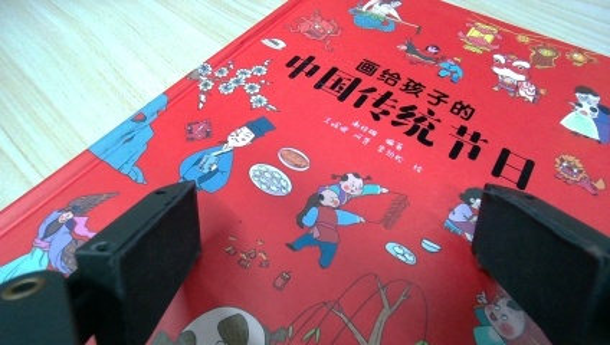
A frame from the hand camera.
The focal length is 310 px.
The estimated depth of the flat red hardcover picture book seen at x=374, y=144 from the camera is 12.0 centimetres.
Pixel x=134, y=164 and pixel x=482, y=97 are 14.3 centimetres apart.
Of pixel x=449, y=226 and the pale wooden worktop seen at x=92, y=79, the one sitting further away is the pale wooden worktop seen at x=92, y=79.
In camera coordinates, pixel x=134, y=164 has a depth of 11.5 centimetres.
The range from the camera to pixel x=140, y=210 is 6.8 centimetres.
